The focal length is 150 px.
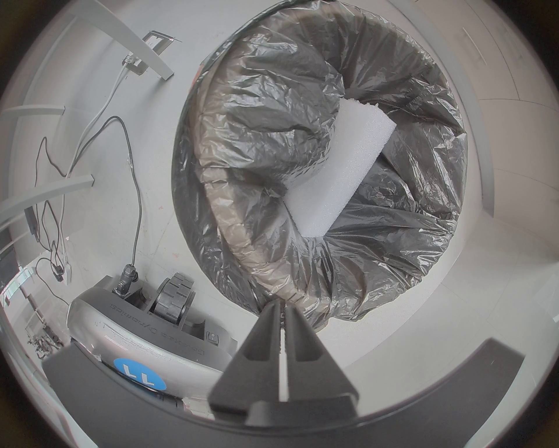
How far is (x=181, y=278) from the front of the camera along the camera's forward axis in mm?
302

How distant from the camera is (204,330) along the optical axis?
0.297 m

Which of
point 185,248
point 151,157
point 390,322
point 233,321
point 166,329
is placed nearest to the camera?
point 166,329

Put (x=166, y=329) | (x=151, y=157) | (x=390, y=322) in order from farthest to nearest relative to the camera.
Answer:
(x=390, y=322) > (x=151, y=157) > (x=166, y=329)

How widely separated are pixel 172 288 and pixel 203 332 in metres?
0.136

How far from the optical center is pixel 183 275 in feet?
1.136

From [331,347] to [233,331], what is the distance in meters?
0.506

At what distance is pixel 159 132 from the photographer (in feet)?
0.751

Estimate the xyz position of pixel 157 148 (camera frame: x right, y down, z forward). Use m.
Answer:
(-0.254, -0.156, 0.240)

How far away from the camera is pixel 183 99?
21.7 centimetres

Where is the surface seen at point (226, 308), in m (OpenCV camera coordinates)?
(-0.158, 0.252, 0.403)

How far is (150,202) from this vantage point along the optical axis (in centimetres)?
27.2

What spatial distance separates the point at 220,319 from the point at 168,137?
0.517 meters

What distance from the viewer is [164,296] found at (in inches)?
9.41

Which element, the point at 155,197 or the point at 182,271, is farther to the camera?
the point at 182,271

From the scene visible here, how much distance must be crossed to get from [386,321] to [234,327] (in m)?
0.764

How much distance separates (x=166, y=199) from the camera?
0.278 m

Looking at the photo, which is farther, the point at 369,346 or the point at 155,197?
the point at 369,346

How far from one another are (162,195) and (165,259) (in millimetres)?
164

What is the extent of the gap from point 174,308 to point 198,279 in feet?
0.385

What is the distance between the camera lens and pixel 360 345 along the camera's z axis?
2.177 feet

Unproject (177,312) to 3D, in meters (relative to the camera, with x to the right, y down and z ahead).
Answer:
(-0.207, 0.178, 0.242)

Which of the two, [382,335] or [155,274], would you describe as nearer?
[155,274]
